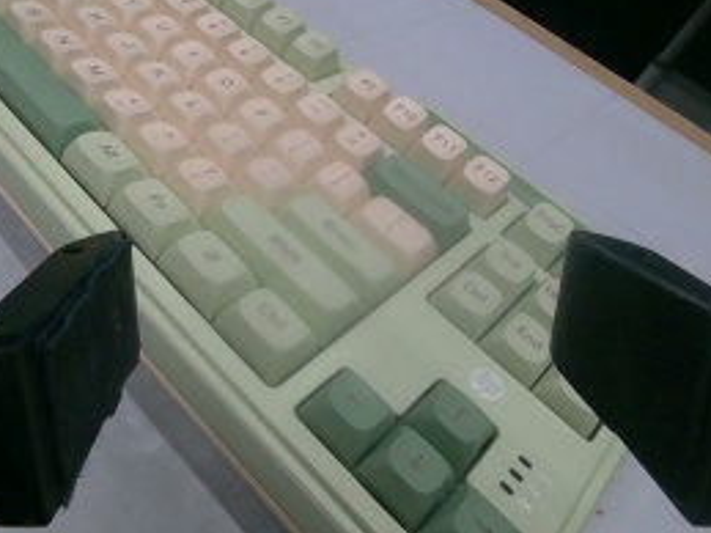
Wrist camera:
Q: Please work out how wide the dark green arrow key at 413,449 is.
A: Side to side, the width of the dark green arrow key at 413,449 is about 1.7 cm.
